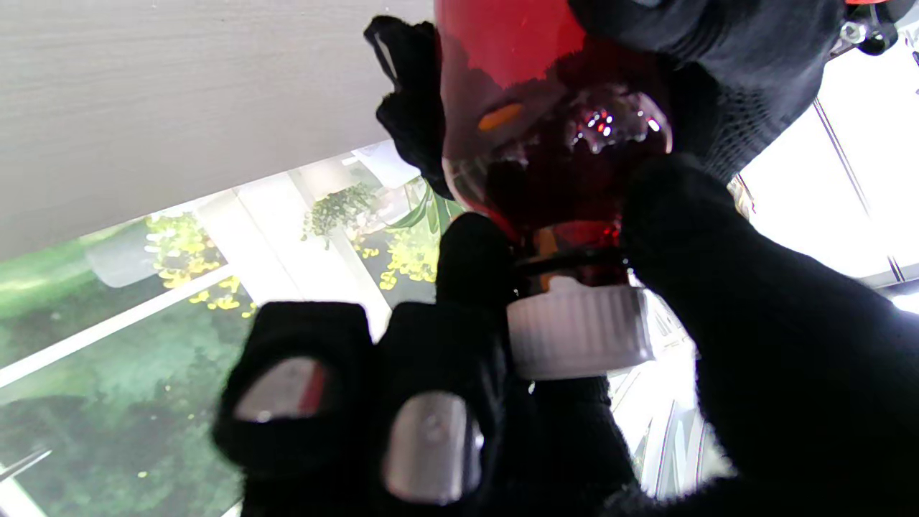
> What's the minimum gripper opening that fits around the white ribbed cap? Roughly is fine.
2 cm
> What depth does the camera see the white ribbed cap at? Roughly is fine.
8 cm
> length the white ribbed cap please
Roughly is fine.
3 cm
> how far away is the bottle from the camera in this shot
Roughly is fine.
10 cm
